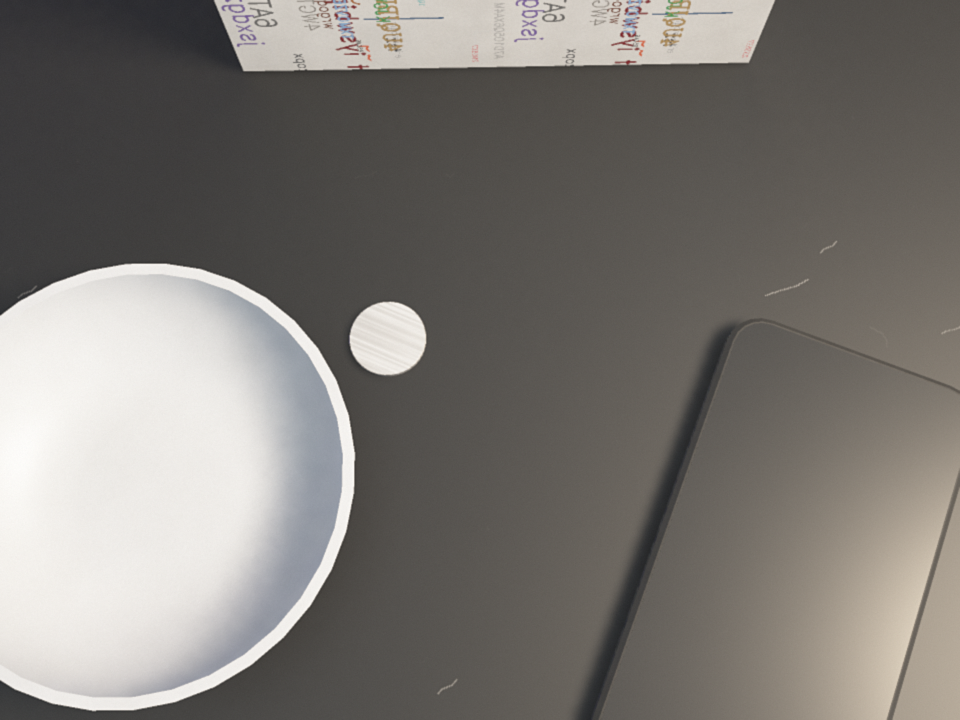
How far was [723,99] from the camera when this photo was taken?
1.163 feet

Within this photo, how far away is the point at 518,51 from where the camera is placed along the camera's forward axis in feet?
1.145

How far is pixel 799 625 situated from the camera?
303 millimetres

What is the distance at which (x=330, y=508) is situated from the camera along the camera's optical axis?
30.1 cm

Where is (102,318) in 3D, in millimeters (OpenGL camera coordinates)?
(-107, 12, -319)

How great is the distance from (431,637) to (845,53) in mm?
223

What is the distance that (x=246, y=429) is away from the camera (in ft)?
1.063

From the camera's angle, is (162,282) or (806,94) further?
(806,94)

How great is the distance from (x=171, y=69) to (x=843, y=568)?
0.254m

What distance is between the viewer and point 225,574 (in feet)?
1.027

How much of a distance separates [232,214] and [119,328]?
5.1 centimetres

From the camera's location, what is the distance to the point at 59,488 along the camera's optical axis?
32.0cm

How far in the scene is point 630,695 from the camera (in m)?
0.299

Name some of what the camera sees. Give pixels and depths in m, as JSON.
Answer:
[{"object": "bowl", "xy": [160, 484], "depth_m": 0.320}]

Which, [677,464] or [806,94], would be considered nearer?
[677,464]

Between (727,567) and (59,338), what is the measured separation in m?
0.197

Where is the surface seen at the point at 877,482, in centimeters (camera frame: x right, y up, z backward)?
(11.1, -3.4, -31.3)
